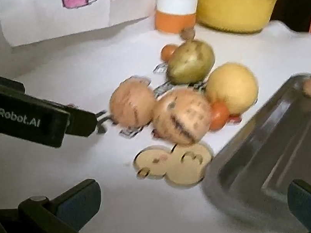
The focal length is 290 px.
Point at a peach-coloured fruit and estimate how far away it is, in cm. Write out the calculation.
Position in the image: (133, 104)
Edges: (126, 127), (139, 79)
Span in pixels = sqrt((139 - 126)^2 + (127 - 79)^2) = 50 px
True span ≈ 4.8 cm
Depth = focal length * true span / span in pixels = 290 * 4.8 / 50 = 27.8 cm
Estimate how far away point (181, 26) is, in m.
0.530
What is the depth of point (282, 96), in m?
0.352
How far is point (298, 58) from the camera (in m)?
0.509
